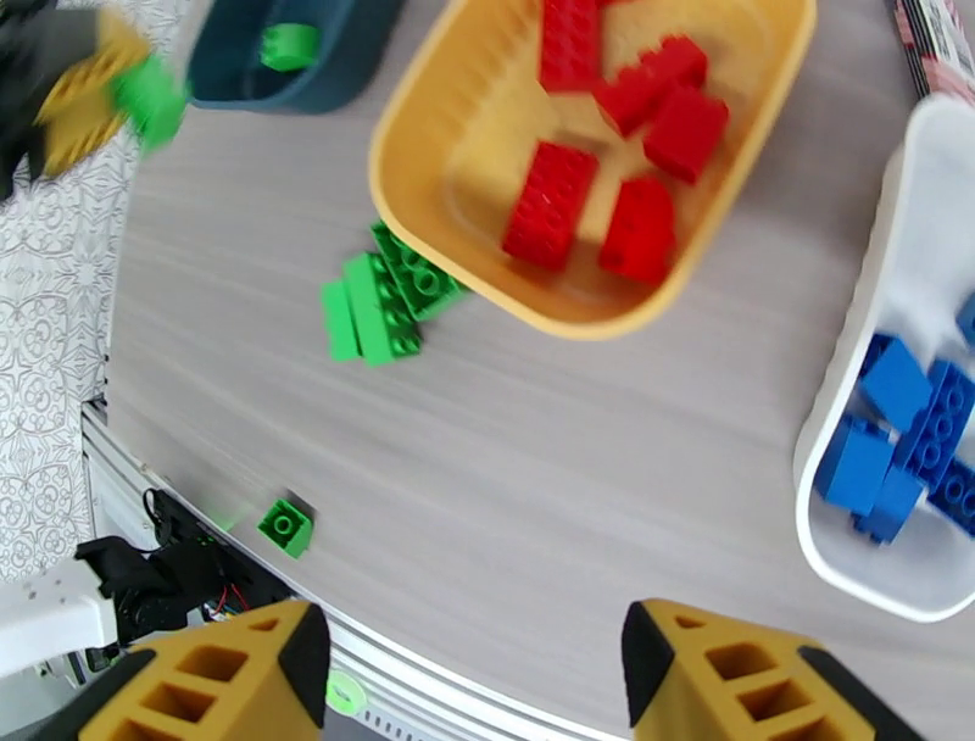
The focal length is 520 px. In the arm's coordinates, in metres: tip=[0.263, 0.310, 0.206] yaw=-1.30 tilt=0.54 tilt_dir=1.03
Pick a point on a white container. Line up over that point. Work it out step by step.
White container: pixel (908, 252)
Spot straight below the gripper: (628, 433)
Offset right in the image ≈ 0.167 m
Offset up in the image ≈ 0.103 m
Image right, in the arm's axes = (cos(yaw), sin(yaw)) = (cos(-1.30), sin(-1.30)) = (0.267, -0.964)
Image up, in the arm's axes = (-sin(yaw), cos(yaw)) = (0.964, 0.267)
Move = offset right · image right + offset up · image up = 0.167 · (0.267, -0.964) + 0.103 · (0.964, 0.267) = (0.144, -0.133) m
New position = tip + move = (0.263, 0.310) + (0.144, -0.133) = (0.407, 0.177) m
Length of the move = √(0.144² + (-0.133)²) = 0.196 m
Already lined up (within 0.02 m)? 0.196 ≥ 0.02, so no
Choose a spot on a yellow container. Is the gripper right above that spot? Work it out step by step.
Yellow container: pixel (468, 113)
Spot straight below the gripper: (628, 433)
Offset right in the image ≈ -0.083 m
Offset up in the image ≈ 0.182 m
Image right, in the arm's axes = (cos(yaw), sin(yaw)) = (cos(-1.30), sin(-1.30)) = (0.267, -0.964)
Image up, in the arm's axes = (-sin(yaw), cos(yaw)) = (0.964, 0.267)
Move = offset right · image right + offset up · image up = -0.083 · (0.267, -0.964) + 0.182 · (0.964, 0.267) = (0.153, 0.129) m
New position = tip + move = (0.263, 0.310) + (0.153, 0.129) = (0.416, 0.439) m
Length of the move = √(0.153² + 0.129²) = 0.200 m
Lined up (within 0.02 m)? 0.200 ≥ 0.02, so no
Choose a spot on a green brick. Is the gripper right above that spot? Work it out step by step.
Green brick: pixel (388, 330)
Spot straight below the gripper: (628, 433)
Offset right in the image ≈ -0.128 m
Offset up in the image ≈ 0.056 m
Image right, in the arm's axes = (cos(yaw), sin(yaw)) = (cos(-1.30), sin(-1.30)) = (0.267, -0.964)
Image up, in the arm's axes = (-sin(yaw), cos(yaw)) = (0.964, 0.267)
Move = offset right · image right + offset up · image up = -0.128 · (0.267, -0.964) + 0.056 · (0.964, 0.267) = (0.020, 0.138) m
New position = tip + move = (0.263, 0.310) + (0.020, 0.138) = (0.283, 0.448) m
Length of the move = √(0.020² + 0.138²) = 0.139 m
Lined up (within 0.02 m)? 0.139 ≥ 0.02, so no
